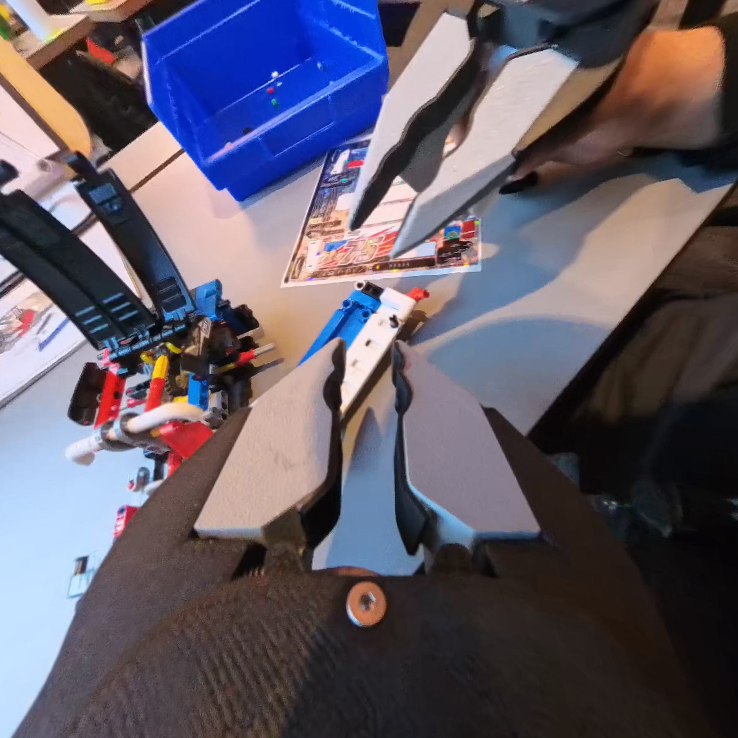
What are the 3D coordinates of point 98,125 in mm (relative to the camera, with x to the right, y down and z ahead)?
(-1297, -1169, 1607)

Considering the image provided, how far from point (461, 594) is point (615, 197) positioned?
0.275 meters

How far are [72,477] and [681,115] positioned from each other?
45.9 cm

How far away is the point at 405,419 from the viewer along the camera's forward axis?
9.1 cm

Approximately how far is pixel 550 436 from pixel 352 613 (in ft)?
0.644

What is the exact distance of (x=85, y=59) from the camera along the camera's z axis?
1.469 meters

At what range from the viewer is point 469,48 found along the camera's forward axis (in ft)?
0.488

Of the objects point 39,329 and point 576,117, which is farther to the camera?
point 39,329

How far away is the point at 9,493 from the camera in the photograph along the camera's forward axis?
0.855ft

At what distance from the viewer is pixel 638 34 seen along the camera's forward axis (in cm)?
12.9

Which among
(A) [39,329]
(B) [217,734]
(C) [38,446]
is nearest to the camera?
(B) [217,734]

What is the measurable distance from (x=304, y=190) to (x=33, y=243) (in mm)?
232

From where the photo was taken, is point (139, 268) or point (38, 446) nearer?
point (139, 268)

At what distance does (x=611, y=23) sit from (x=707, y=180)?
14.3 centimetres

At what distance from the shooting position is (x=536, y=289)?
0.684 ft

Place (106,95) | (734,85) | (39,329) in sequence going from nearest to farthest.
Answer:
1. (734,85)
2. (39,329)
3. (106,95)

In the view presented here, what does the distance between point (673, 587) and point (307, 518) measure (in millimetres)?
192

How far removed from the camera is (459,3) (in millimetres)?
152

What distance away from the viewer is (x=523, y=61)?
0.460 ft

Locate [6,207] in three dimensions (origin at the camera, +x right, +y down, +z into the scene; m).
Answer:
(-0.173, -0.077, 0.160)

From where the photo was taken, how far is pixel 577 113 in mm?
135

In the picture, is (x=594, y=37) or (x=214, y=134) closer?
(x=594, y=37)

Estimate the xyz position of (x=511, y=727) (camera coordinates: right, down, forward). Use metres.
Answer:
(0.017, 0.043, 0.038)
